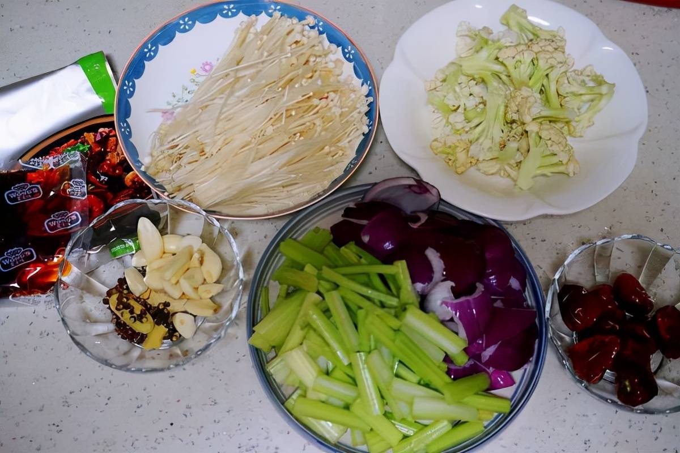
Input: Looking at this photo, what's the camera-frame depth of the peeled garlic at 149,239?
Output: 53.2 cm
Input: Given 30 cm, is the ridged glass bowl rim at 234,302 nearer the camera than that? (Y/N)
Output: N
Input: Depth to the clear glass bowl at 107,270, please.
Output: 55.6 cm
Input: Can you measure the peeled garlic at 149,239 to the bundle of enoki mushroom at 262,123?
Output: 12.8 cm
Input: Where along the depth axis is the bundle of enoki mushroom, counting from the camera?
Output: 57.4 cm
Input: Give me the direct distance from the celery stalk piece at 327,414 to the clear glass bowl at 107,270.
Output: 20.5 cm
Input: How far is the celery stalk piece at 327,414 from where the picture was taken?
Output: 48.7 cm
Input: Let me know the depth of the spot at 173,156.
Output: 56.9 cm
